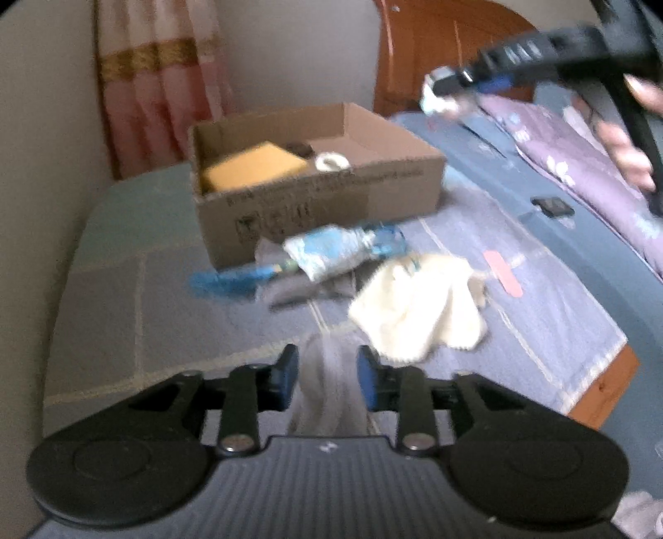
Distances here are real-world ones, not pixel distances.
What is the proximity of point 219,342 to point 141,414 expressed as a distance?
161mm

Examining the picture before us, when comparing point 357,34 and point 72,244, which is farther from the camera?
point 357,34

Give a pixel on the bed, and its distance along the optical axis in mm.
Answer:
[137, 299], 242 mm

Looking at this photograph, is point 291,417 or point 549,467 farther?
point 291,417

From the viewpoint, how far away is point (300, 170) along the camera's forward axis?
322 millimetres

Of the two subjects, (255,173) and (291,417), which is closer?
(291,417)

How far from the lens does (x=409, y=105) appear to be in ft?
3.446

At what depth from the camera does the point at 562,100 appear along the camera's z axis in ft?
3.667

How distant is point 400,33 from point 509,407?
1.249m

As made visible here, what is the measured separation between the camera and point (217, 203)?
222 mm

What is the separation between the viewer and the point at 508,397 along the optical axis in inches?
2.91

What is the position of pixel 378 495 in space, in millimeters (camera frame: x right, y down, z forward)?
(9, 37, 43)

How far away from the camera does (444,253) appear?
11.95 inches

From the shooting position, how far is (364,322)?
0.230m

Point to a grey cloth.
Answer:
(327, 390)

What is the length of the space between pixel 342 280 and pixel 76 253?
1.060 ft

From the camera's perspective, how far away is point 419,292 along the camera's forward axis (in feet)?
0.746

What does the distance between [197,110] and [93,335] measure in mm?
608

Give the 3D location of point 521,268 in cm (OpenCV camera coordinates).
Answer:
(20.7, -1.2, 28.4)
